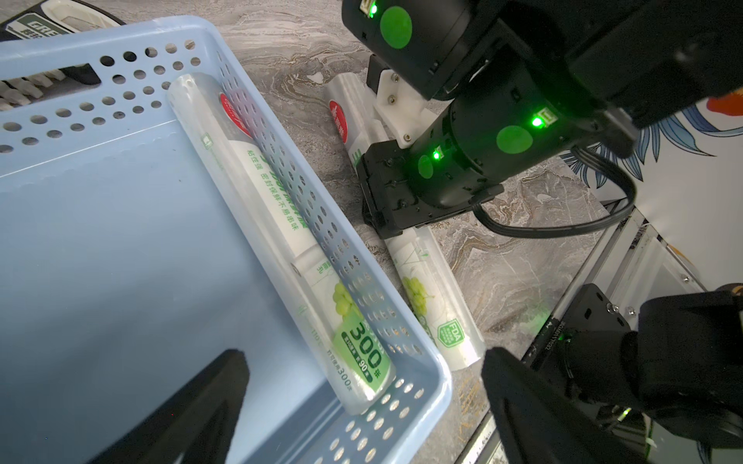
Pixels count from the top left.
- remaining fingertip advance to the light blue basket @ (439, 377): 45 millimeters
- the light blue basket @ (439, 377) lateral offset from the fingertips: Right 47 millimeters
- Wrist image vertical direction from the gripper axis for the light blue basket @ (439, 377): Down
